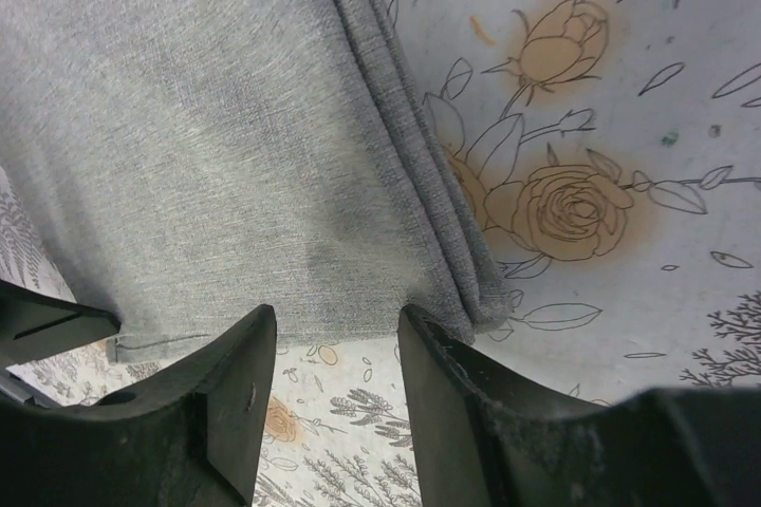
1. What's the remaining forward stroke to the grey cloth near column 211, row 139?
That'd be 2.3 inches.
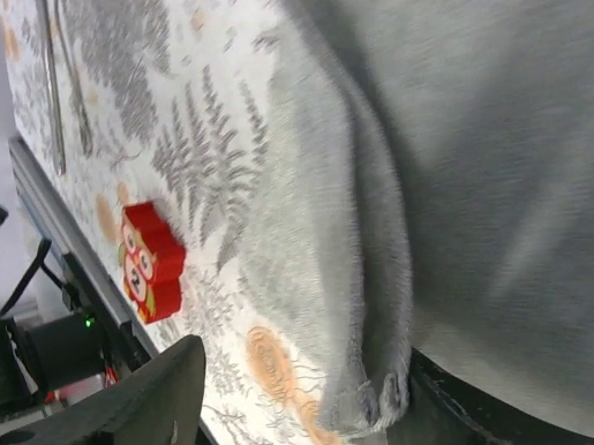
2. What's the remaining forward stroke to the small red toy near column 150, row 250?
That'd be 4.5 inches.
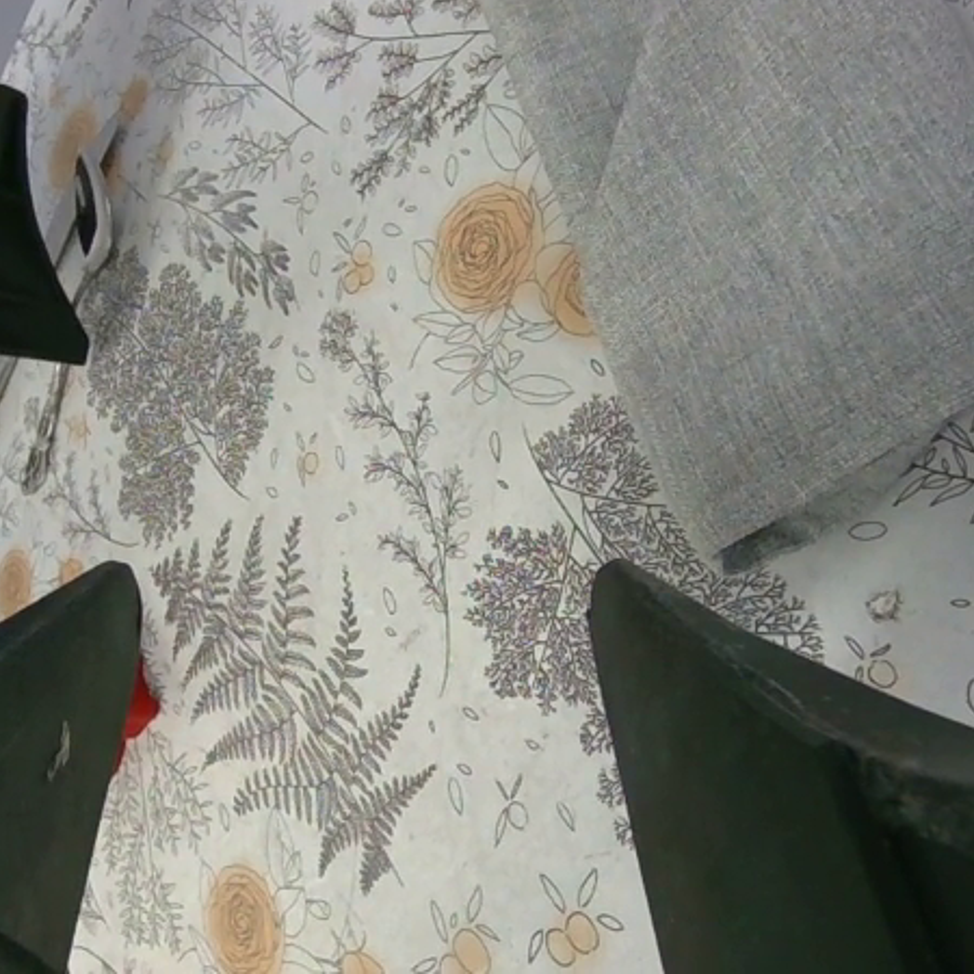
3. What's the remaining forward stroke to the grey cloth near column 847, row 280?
That'd be 2.5 inches.
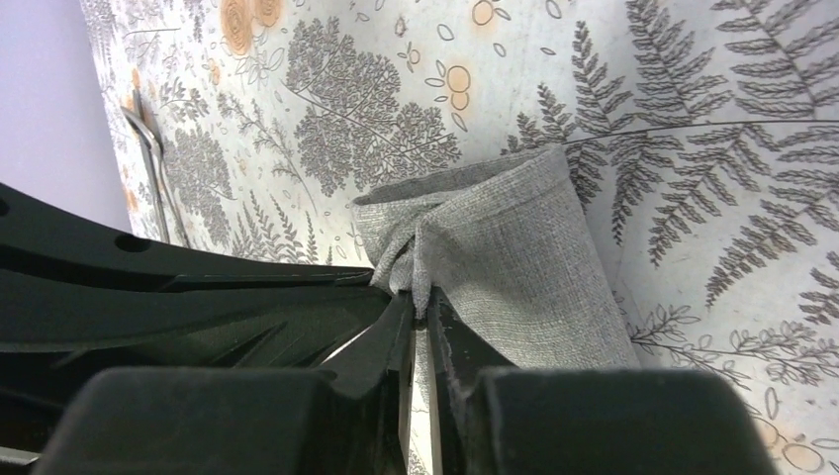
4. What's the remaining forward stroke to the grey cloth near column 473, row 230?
That'd be 0.4 inches.
